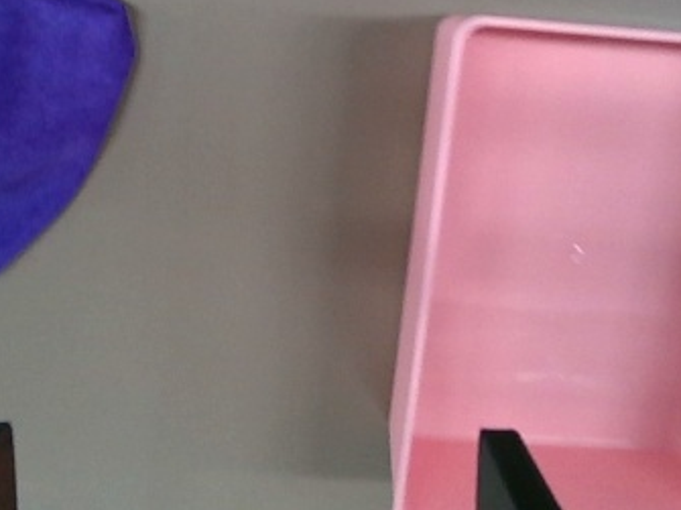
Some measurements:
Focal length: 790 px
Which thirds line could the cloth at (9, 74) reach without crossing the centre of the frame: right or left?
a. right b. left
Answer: b
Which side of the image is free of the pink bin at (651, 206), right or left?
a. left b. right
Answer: a
